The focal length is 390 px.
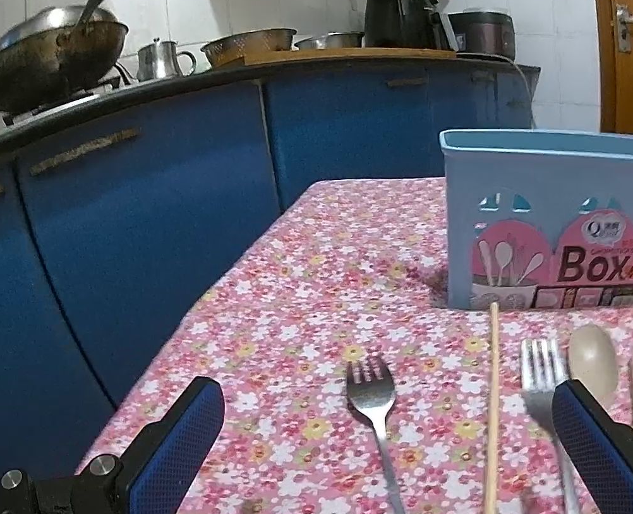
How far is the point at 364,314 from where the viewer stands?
0.829ft

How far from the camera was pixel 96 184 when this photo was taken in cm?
43.3

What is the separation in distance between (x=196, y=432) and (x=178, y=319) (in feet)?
1.632

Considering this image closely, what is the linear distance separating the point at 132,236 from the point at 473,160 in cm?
44.0

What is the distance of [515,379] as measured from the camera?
17.1 centimetres

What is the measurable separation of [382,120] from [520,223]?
24.14 inches

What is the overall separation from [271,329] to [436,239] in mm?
176

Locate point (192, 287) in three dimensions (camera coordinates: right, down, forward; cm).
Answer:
(-18.6, 4.4, 56.2)

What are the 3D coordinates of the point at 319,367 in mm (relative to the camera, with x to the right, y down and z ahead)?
(1, 62, 214)

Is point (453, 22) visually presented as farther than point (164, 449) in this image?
Yes

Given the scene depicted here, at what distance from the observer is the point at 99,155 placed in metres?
0.426

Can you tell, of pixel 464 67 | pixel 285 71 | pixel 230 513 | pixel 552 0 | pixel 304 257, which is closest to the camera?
pixel 230 513

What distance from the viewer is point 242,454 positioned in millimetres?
165

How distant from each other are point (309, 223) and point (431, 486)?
0.308 metres

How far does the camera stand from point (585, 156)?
0.170 metres

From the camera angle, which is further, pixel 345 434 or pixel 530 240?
pixel 530 240

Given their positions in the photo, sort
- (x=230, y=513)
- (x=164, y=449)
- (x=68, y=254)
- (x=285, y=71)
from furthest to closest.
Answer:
1. (x=285, y=71)
2. (x=68, y=254)
3. (x=230, y=513)
4. (x=164, y=449)

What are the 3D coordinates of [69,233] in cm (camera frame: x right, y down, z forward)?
(-31.6, -3.2, 42.0)

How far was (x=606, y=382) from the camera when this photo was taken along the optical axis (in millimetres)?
143

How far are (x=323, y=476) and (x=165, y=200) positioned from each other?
0.448 metres

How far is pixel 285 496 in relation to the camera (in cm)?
14.1

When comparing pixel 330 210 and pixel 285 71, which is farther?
pixel 285 71

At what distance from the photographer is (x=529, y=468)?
0.405 ft
